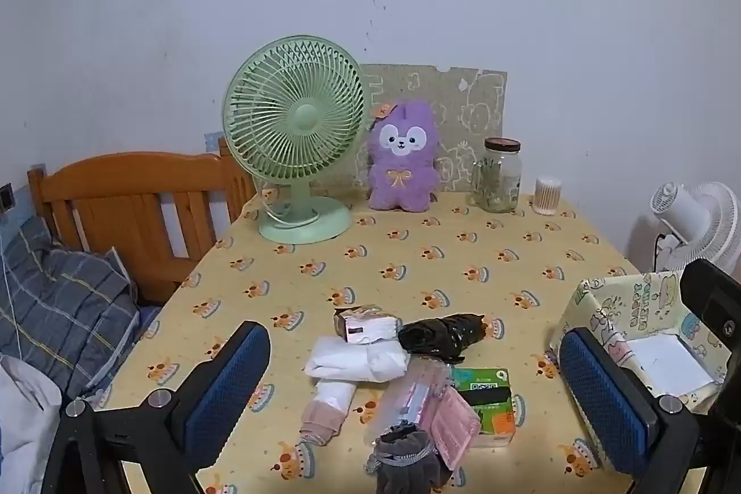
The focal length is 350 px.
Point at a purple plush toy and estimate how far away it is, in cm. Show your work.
Pixel: (404, 179)
Endpoints: (372, 156), (434, 155)
Span in pixels = √((434 − 372)² + (156 − 155)²) = 62 px
Actual span ≈ 12.0 cm
Depth = focal length × actual span / span in pixels = 350 × 12.0 / 62 = 67.7 cm
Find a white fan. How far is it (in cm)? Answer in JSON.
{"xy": [704, 218], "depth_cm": 63.2}
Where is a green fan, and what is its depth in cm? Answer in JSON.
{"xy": [296, 105], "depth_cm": 42.3}
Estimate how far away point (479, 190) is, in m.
0.704
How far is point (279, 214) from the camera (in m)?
0.575
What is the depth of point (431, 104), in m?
0.709
